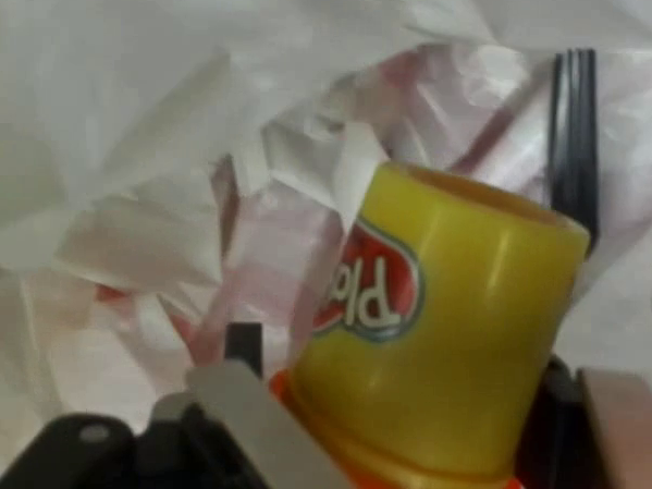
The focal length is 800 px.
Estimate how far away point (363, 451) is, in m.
0.14
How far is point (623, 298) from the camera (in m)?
0.25
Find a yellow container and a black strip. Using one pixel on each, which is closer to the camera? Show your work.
Yellow container: pixel (454, 320), depth: about 12.9 cm
Black strip: pixel (574, 146), depth: about 23.8 cm
Comparison: 12.9 < 23.8
Closer to the camera: yellow container
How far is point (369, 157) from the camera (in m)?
0.24
